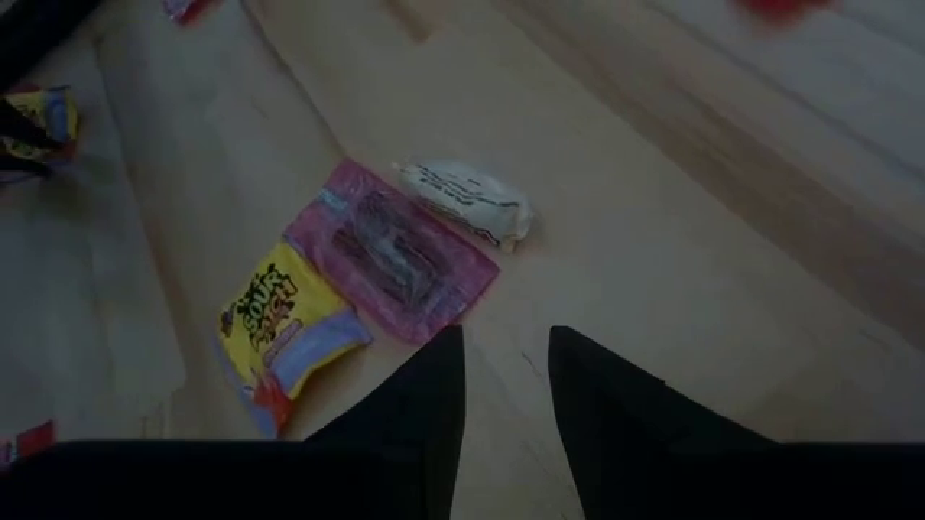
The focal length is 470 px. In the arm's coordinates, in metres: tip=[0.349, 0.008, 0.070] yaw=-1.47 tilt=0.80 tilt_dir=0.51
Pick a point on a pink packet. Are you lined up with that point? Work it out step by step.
Pink packet: pixel (399, 265)
Going straight down, the gripper lands at: (575, 382)
Error right in the image ~ -0.077 m
Error up in the image ~ 0.057 m
Image right, in the arm's axes = (cos(yaw), sin(yaw)) = (cos(-1.47), sin(-1.47)) = (0.101, -0.995)
Image up, in the arm's axes = (-sin(yaw), cos(yaw)) = (0.995, 0.101)
Move = error right * image right + error up * image up = -0.077 * (0.101, -0.995) + 0.057 * (0.995, 0.101) = (0.049, 0.082) m
Target = tip + move = (0.349, 0.008) + (0.049, 0.082) = (0.398, 0.090) m
Distance to move = sqrt(0.049**2 + 0.082**2) = 0.096 m
Lined up (within 0.02 m)? 0.096 >= 0.02, so no
